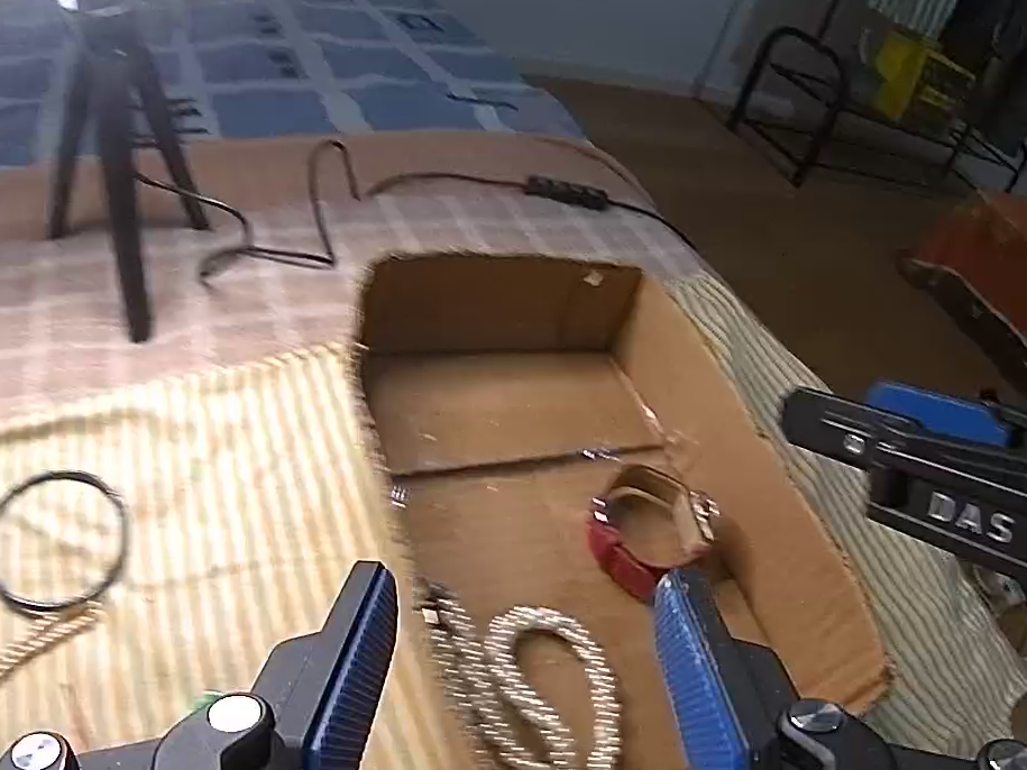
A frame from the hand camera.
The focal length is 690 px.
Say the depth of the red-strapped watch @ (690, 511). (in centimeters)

31.4 cm

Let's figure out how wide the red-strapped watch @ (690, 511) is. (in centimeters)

5.4 cm

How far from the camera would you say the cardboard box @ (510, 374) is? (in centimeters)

37.1 cm

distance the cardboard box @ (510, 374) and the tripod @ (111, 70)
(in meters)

0.268 m

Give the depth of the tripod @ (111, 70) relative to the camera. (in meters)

0.271 m

